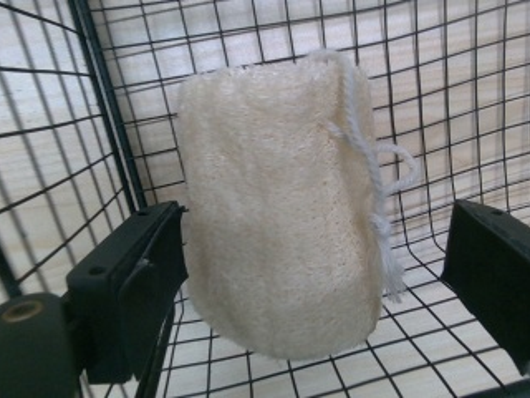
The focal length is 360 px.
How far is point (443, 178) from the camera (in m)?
0.16
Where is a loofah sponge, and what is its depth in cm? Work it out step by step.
Location: (284, 254)
Edges: (268, 66), (299, 359)
Size in pixels = √((299 - 268)² + (359 - 66)²) = 295 px
Actual size ≈ 7.5 cm
Depth = focal length · actual size / size in pixels = 360 · 7.5 / 295 = 9.2 cm
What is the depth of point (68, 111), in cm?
13.4
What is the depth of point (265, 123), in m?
0.08
